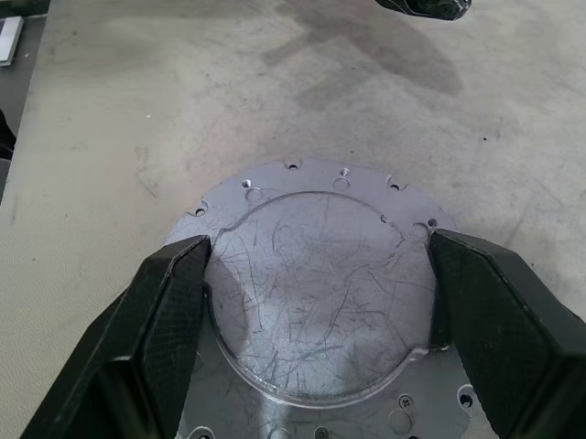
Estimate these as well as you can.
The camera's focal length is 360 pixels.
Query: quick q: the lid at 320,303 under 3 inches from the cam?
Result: No
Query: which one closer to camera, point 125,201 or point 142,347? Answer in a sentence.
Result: In the comparison between point 125,201 and point 142,347, the closer to the camera is point 142,347.
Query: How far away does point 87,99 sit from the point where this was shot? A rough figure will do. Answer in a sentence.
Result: The depth at point 87,99 is 6 inches.
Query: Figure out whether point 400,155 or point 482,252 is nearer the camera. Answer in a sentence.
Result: Between point 482,252 and point 400,155, the one more in the foreground is point 482,252.
